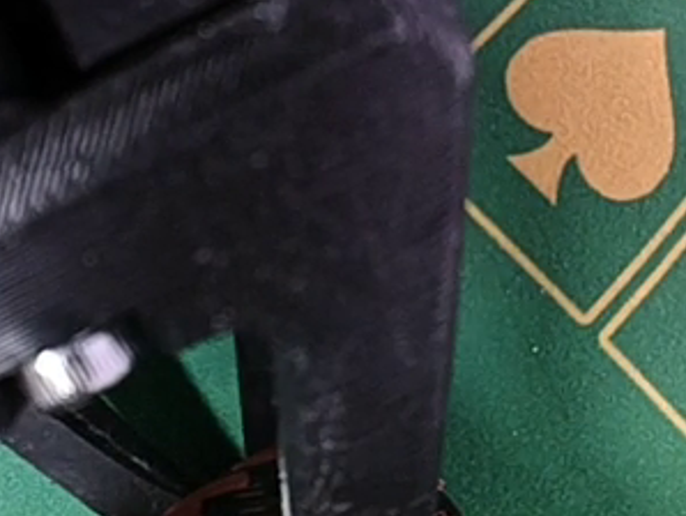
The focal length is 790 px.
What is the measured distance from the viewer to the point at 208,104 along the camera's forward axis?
32 mm

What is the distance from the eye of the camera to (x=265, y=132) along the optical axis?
1.32 inches

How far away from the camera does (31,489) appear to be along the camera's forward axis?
0.114m

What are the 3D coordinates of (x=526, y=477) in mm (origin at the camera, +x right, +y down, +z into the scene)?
(27, 33, 112)

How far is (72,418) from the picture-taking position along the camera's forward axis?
94 millimetres

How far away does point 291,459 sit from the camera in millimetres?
46

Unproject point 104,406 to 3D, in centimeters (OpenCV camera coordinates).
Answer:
(-3.1, 2.0, 9.8)

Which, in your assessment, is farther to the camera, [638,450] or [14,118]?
[638,450]

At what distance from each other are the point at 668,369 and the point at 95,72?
0.104 meters

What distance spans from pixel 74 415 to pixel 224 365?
27mm

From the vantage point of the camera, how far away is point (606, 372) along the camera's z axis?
11.3cm

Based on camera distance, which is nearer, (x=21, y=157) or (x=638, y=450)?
(x=21, y=157)

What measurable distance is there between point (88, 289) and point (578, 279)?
93 mm

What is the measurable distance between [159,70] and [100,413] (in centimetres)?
7.4

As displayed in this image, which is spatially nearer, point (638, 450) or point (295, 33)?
point (295, 33)

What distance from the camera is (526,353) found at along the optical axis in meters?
0.114

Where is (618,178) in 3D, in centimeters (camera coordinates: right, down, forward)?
(4.3, -1.1, 11.6)

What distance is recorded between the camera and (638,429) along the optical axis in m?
0.112

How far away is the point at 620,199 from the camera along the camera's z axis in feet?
0.379
